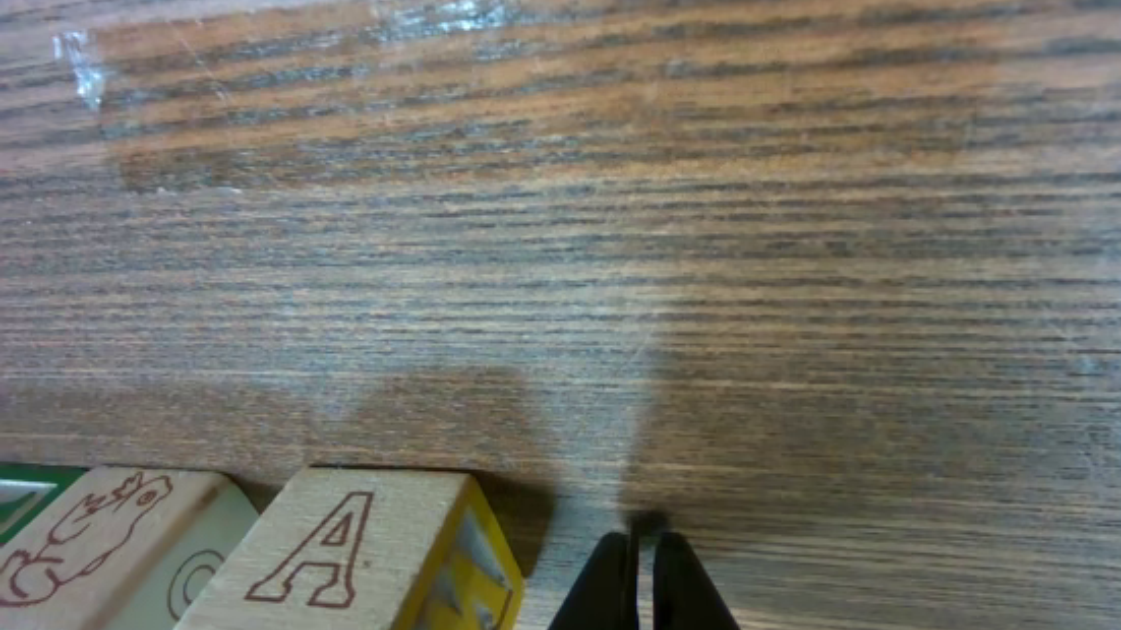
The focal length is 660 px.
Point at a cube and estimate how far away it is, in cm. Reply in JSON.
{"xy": [363, 594], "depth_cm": 8.2}
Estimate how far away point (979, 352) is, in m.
0.07
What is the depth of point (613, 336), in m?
0.08
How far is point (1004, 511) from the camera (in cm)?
8.2
